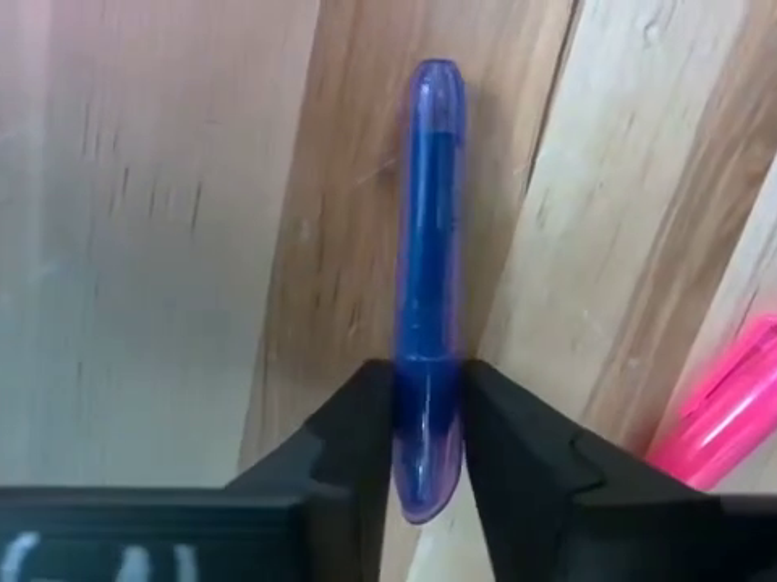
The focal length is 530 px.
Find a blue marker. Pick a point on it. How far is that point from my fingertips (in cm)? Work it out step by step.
Where the fingertips would meet: at (435, 387), depth ≈ 11.0 cm
Blue marker: at (431, 243), depth ≈ 8.4 cm
Forward = object depth - fingertip depth = 8.4 - 11.0 = -2.6 cm
Right of the fingertips ≈ -0.3 cm
Down from the fingertips ≈ -2.7 cm
Distance = sqrt(forward^2 + right^2 + down^2) = sqrt((-2.6)^2 + (-0.3)^2 + (-2.7)^2) = 3.8 cm
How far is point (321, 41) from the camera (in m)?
0.081
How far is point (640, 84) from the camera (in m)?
0.086
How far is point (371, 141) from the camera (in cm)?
8.6
